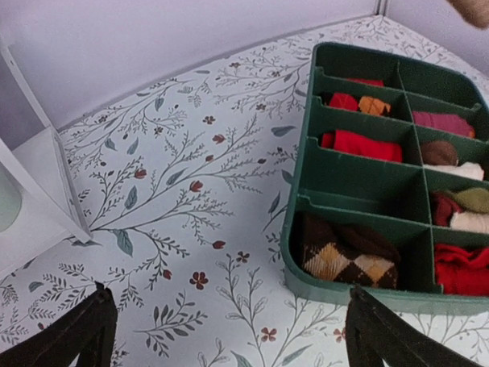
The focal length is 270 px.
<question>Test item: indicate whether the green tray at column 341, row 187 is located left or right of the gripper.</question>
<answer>right</answer>
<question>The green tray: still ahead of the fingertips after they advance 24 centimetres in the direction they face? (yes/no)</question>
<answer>no</answer>
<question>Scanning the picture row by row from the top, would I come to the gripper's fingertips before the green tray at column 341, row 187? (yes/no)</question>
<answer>no</answer>
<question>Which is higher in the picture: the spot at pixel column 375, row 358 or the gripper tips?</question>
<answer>the gripper tips</answer>
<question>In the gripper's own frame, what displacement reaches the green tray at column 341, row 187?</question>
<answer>right 11.2 centimetres, down 4.1 centimetres, forward 16.4 centimetres</answer>
